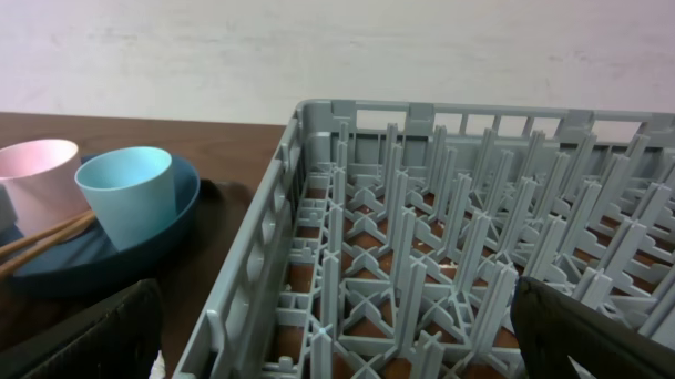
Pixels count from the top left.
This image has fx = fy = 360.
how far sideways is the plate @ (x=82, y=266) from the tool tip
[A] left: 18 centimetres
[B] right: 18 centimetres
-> A
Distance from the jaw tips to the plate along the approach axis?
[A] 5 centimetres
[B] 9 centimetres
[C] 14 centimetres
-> C
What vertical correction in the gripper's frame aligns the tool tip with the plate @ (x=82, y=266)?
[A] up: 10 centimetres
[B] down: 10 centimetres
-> B
